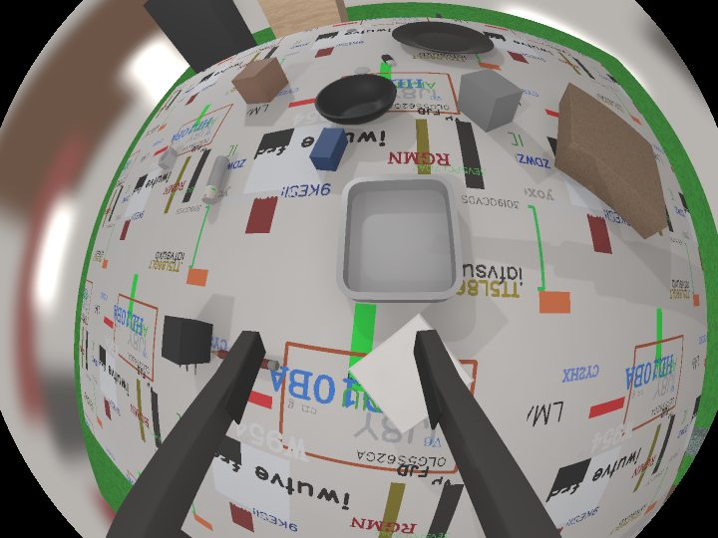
distance camera the spot at pixel (219, 226)
Tell me briefly. Somewhere near 26.0cm.
Please tell me whether the tray near (399, 240) or the spot at pixel (388, 399) is farther from the camera. Tell me briefly. The tray near (399, 240) is farther.
Distance of the battery near (215, 180) from the lens? Tell me briefly. Looks like 26.2cm.
If you measured from the camera, how much farther would the bowl near (356, 99) be than the box near (596, 167)? Tell me briefly. Roughly 11.8cm farther from the camera.
Depth comparison between the block near (399, 377) and the spot at pixel (394, 445): which is farther? Tell me briefly. The spot at pixel (394, 445) is the farther one.
